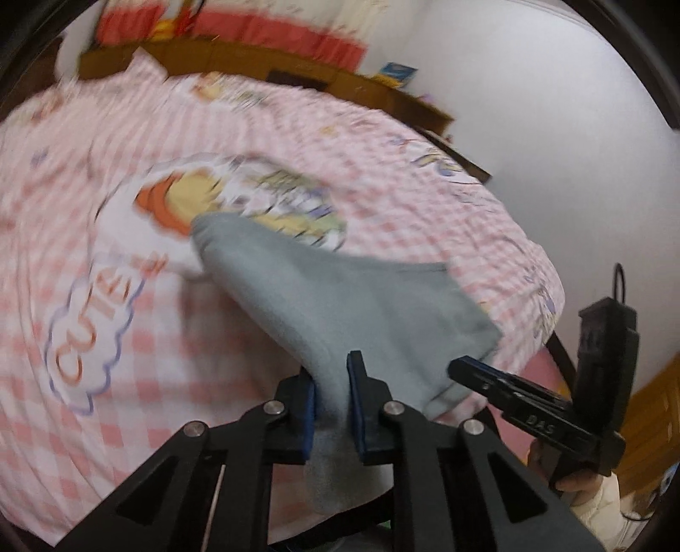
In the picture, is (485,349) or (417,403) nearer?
(417,403)

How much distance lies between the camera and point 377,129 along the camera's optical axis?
720mm

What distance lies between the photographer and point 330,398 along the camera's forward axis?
0.092 m

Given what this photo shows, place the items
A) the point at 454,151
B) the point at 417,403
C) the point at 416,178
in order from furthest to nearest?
the point at 454,151 > the point at 416,178 > the point at 417,403

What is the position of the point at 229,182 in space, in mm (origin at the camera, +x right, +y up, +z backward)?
(-130, 140, -302)

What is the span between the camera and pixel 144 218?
22.7 cm

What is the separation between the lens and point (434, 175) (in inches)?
24.69

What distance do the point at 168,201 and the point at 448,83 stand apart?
2.611 m

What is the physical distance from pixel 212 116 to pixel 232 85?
1.581ft

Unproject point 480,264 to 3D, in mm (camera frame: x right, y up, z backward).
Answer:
(287, 49, -435)

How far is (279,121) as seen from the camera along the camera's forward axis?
513 millimetres

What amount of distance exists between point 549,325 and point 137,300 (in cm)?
83.6

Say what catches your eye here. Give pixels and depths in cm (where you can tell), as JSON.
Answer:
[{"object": "pants", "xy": [340, 306], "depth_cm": 22.3}, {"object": "white wall", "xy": [531, 106]}]

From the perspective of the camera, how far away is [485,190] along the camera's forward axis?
634 millimetres

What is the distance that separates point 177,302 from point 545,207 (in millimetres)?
2001

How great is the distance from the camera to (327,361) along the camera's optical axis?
3.89 inches

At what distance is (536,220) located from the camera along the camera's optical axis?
4.356 feet

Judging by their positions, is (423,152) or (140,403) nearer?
(140,403)
